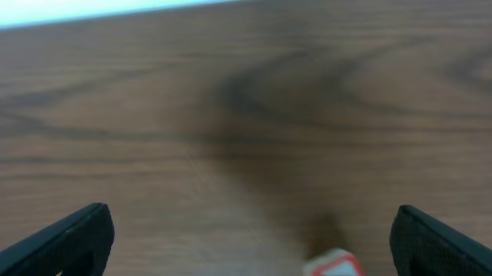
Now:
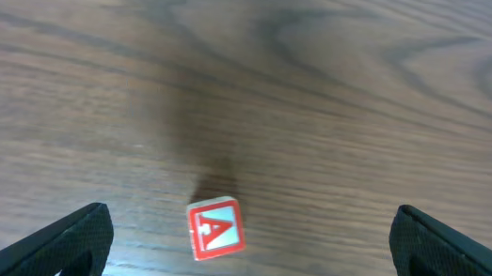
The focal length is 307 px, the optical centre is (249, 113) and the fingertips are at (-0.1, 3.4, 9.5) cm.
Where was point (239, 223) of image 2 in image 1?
out of view
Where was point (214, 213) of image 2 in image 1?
[334, 271]
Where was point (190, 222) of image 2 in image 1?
out of view
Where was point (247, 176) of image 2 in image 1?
[352, 225]
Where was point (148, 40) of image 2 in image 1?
[221, 124]
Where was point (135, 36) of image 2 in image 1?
[210, 123]
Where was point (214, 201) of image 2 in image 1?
[330, 258]
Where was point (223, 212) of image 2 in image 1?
[342, 268]
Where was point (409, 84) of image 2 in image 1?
[489, 93]
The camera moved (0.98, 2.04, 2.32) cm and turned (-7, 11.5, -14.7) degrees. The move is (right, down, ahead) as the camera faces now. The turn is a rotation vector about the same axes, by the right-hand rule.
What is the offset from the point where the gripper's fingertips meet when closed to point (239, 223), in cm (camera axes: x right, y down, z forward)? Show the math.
Same point in image 1: out of view, so can't triangulate
Depth ≈ 18.4 cm
Right of the camera = (x - centre x) × depth / focal length = (239 - 249) × 18.4 / 307 = -0.6 cm
Down from the camera = (y - centre y) × depth / focal length = (223 - 113) × 18.4 / 307 = 6.6 cm
From the fingertips = (right, down, depth) - fingertips = (-0.6, 6.6, 18.4) - (-0.1, 3.4, 9.5) = (-0.5, 3.2, 8.9) cm
Between the fingers? no
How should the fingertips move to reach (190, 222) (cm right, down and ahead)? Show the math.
Same point in image 1: out of view, so can't triangulate
Depth ≈ 17.7 cm
Right of the camera = (x - centre x) × depth / focal length = (190 - 249) × 17.7 / 307 = -3.4 cm
Down from the camera = (y - centre y) × depth / focal length = (222 - 113) × 17.7 / 307 = 6.3 cm
From the fingertips = (right, down, depth) - fingertips = (-3.4, 6.3, 17.7) - (-0.1, 3.4, 9.5) = (-3.3, 2.9, 8.2) cm
Between the fingers? no
